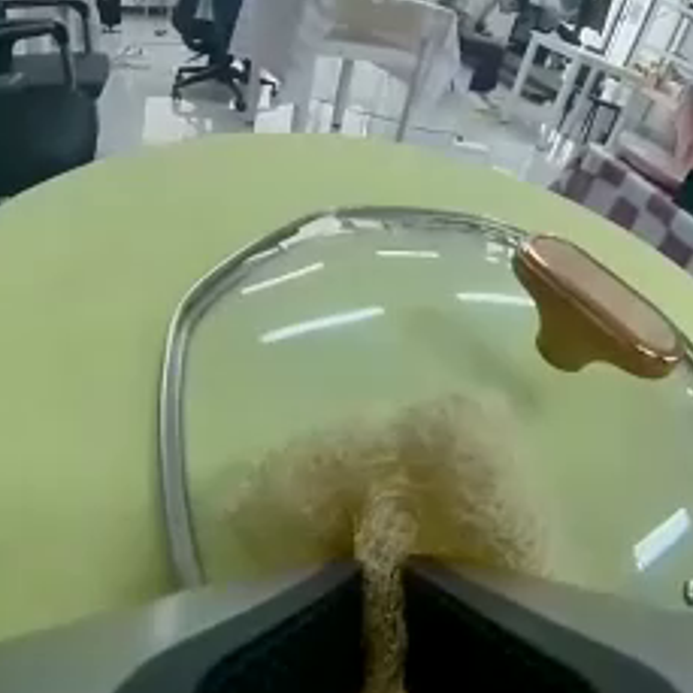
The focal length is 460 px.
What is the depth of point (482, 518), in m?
0.103
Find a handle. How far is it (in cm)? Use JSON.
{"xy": [597, 316], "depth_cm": 14.8}
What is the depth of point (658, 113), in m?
3.668
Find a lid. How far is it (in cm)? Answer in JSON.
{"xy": [470, 370], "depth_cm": 21.4}
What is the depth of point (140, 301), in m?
0.192
